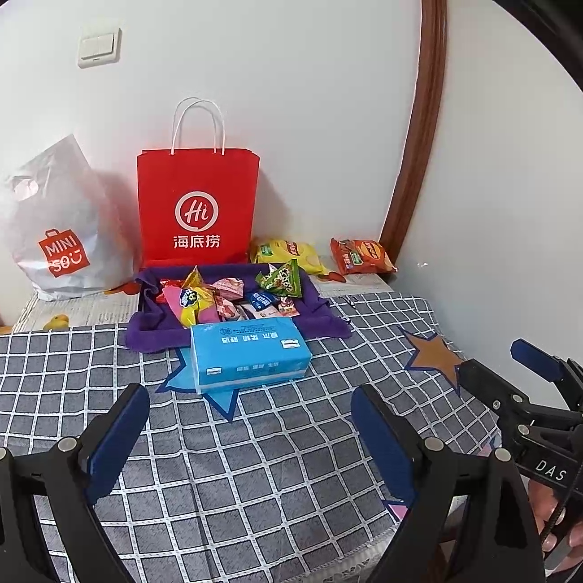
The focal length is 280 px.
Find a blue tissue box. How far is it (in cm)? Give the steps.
Pixel: (246, 353)
Edges: (191, 360), (306, 345)
Span in pixels = sqrt((306 - 191)^2 + (360 - 345)^2) = 116 px
Real span: about 15.7 cm
Depth = focal length * real span / span in pixels = 280 * 15.7 / 116 = 37.9 cm
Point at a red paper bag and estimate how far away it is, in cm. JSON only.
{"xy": [196, 197], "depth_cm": 48.7}
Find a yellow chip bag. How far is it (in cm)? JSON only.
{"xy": [278, 250], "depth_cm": 64.7}
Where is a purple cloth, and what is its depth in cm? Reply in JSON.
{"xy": [146, 320], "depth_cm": 43.3}
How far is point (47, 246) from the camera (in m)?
0.415
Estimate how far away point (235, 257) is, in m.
0.586
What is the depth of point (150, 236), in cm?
51.5
